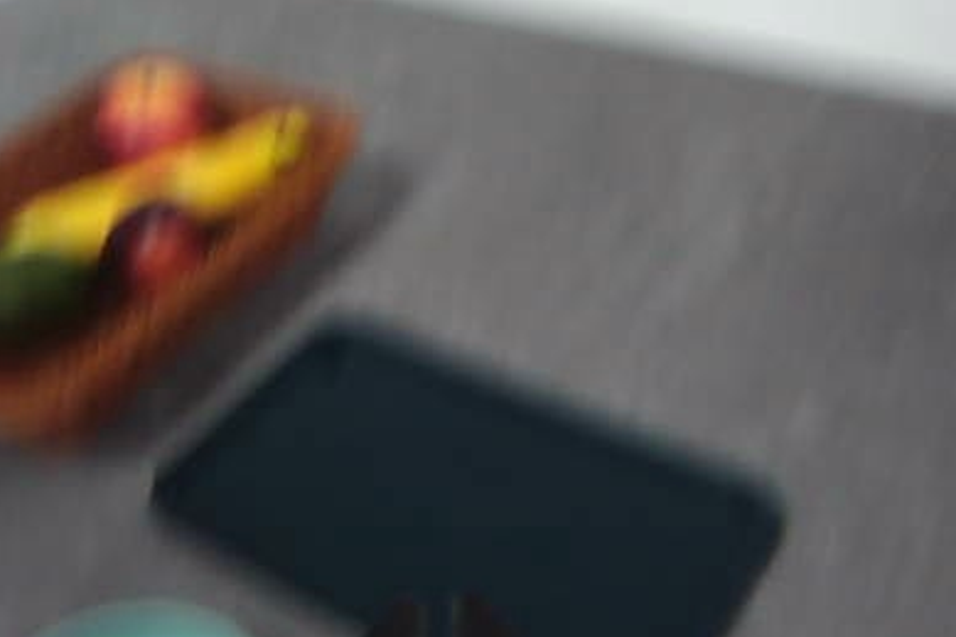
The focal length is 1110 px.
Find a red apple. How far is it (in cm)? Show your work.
Position in the image: (153, 109)
Opposite edges: (95, 123), (202, 86)
Size in pixels = sqrt((202 - 95)^2 + (123 - 86)^2) = 113 px
True size ≈ 7.1 cm
Depth = focal length * true size / size in pixels = 1110 * 7.1 / 113 = 69.7 cm
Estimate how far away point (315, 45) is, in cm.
86.1
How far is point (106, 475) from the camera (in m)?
0.558
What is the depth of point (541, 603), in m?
0.483
